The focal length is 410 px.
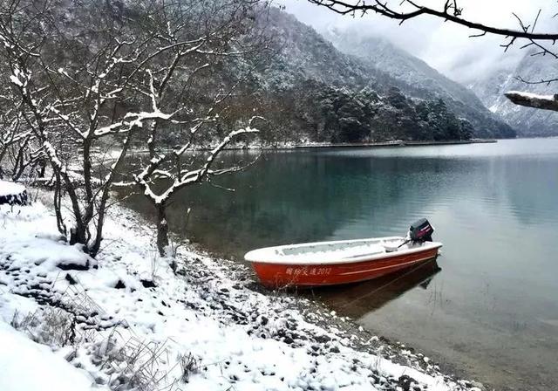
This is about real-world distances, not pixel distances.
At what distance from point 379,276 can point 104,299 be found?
1023 centimetres

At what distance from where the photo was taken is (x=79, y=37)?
35.1 ft

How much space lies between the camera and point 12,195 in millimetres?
10461

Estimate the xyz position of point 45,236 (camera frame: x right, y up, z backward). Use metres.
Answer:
(-4.69, -0.82, -8.16)

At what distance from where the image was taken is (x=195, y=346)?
18.9 feet

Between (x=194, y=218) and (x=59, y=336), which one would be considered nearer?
(x=59, y=336)

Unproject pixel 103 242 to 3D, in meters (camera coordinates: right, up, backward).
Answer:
(-4.75, -1.26, -10.97)

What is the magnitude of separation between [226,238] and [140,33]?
9.96 meters

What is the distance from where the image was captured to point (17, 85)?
7.29m

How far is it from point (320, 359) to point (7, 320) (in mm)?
4497

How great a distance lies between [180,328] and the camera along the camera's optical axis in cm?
623

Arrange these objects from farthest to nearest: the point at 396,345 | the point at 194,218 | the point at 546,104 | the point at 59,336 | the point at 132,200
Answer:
the point at 132,200 > the point at 194,218 > the point at 396,345 > the point at 59,336 > the point at 546,104

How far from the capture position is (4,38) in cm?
754

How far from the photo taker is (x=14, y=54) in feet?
26.2

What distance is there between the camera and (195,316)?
7125 mm

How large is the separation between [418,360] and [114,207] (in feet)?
64.3

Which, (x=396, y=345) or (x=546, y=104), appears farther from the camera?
(x=396, y=345)

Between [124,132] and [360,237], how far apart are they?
44.3ft

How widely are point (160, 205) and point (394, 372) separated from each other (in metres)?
7.00

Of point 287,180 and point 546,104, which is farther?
point 287,180

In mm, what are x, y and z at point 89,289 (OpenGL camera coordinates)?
(-3068, -1516, -6559)

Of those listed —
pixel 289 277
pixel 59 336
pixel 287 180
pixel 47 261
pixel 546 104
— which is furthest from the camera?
pixel 287 180

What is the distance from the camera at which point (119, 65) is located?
10961 mm
